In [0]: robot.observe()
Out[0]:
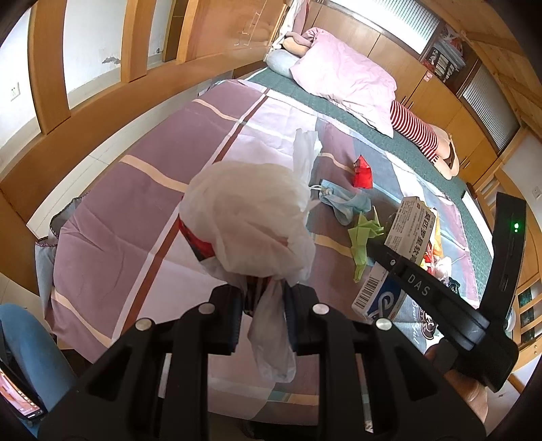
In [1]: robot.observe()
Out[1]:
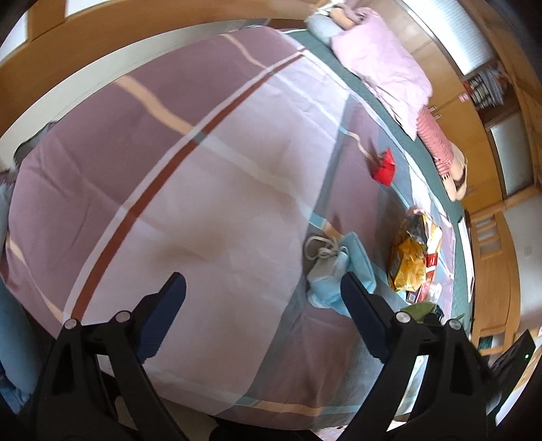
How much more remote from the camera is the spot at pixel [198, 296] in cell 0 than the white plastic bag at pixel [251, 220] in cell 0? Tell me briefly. by 9.8 cm
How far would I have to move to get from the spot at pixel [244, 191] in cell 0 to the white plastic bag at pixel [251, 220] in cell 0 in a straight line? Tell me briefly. Approximately 1.5 cm.
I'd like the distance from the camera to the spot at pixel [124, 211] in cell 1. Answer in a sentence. I'd estimate 13.6 cm.
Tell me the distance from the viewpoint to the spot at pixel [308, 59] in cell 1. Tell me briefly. Around 39.5 cm.
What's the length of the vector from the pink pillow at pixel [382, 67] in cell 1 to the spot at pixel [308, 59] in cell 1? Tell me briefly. Just about 36.3 cm.
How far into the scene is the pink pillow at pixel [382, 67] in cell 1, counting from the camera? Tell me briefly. 50.3 cm, roughly.
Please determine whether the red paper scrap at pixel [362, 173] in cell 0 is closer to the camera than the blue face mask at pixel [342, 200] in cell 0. Nope.
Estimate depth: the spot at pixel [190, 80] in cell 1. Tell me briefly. Roughly 19.7 cm from the viewpoint.
